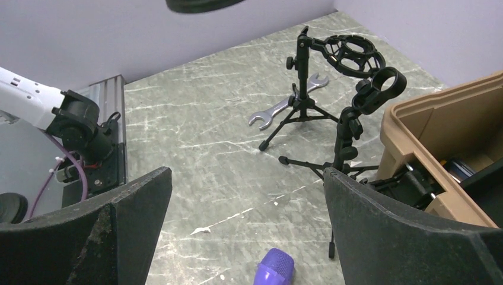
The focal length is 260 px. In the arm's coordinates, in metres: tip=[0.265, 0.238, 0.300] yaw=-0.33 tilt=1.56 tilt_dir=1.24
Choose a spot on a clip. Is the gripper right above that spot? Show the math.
Clip: at (379, 86)
Spot straight below the gripper: (276, 272)
Offset right in the image ~ 0.133 m
Offset up in the image ~ 0.145 m
Image right, in the arm's axes = (cos(yaw), sin(yaw)) = (cos(-0.33), sin(-0.33)) = (0.946, -0.324)
Image up, in the arm's axes = (-sin(yaw), cos(yaw)) = (0.324, 0.946)
Move = offset right * image right + offset up * image up = 0.133 * (0.946, -0.324) + 0.145 * (0.324, 0.946) = (0.173, 0.094) m
Goal = tip + move = (0.265, 0.238) + (0.173, 0.094) = (0.438, 0.332) m
Length of the move = sqrt(0.173**2 + 0.094**2) = 0.197 m
Lined up (within 0.02 m)? 0.197 >= 0.02, so no
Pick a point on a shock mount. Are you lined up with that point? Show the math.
Shock mount: at (355, 53)
Spot straight below the gripper: (276, 272)
Offset right in the image ~ 0.140 m
Offset up in the image ~ 0.264 m
Image right, in the arm's axes = (cos(yaw), sin(yaw)) = (cos(-0.33), sin(-0.33)) = (0.946, -0.324)
Image up, in the arm's axes = (-sin(yaw), cos(yaw)) = (0.324, 0.946)
Move = offset right * image right + offset up * image up = 0.140 * (0.946, -0.324) + 0.264 * (0.324, 0.946) = (0.218, 0.204) m
Goal = tip + move = (0.265, 0.238) + (0.218, 0.204) = (0.483, 0.442) m
Length of the move = sqrt(0.218**2 + 0.204**2) = 0.299 m
Lined up (within 0.02 m)? 0.299 >= 0.02, so no
